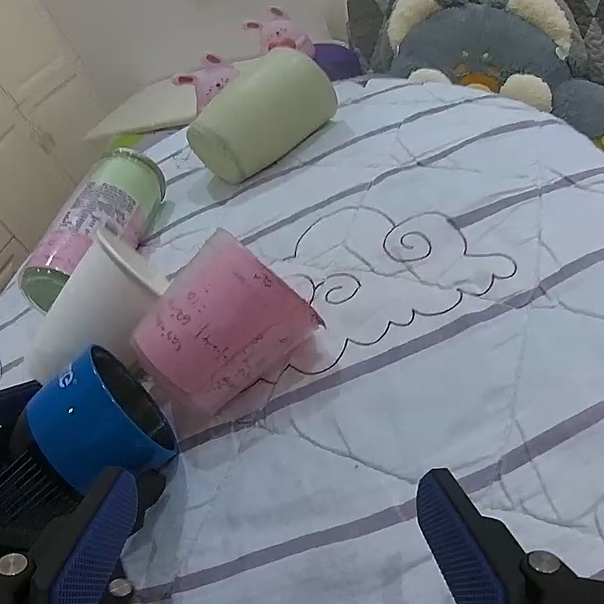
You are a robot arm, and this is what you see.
Question: Is the pink cup near column 229, row 319 wider than what fits between fingers that open to 100 mm?
[A] Yes
[B] No
Answer: B

Question: I need the pink cup near column 229, row 319 at the grey plush toy. Do I move it left or right in the picture?
[A] right
[B] left
Answer: A

Question: In the photo, is the grey plush toy right or left of the white paper cup near column 108, row 293?
[A] right
[B] left
Answer: A

Question: When the grey plush toy is the comparison point, does the pink cup near column 229, row 319 sit closer to the camera or farther from it?
[A] farther
[B] closer
Answer: B

Question: For reaching the white paper cup near column 108, row 293, does the grey plush toy go up or down in the picture?
[A] down
[B] up
Answer: A

Question: In the image, does the pink cup near column 229, row 319 appear up or down from the grey plush toy?
[A] down
[B] up
Answer: A

Question: Does the grey plush toy have to move farther from or closer to the camera to get to the white paper cup near column 108, row 293?
[A] closer
[B] farther
Answer: A

